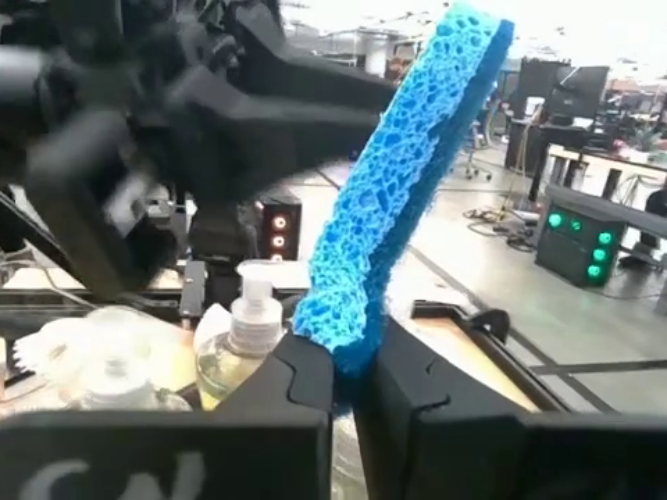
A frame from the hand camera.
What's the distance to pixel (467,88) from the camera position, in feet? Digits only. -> 0.3
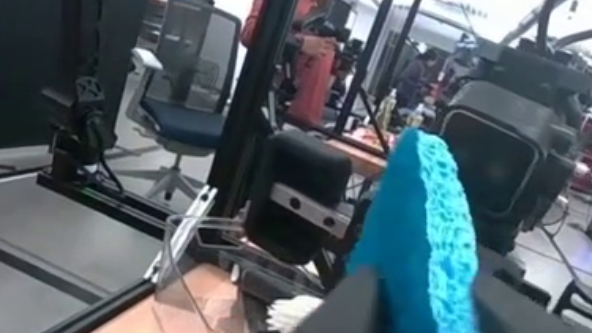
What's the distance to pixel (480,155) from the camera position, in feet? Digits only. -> 0.7
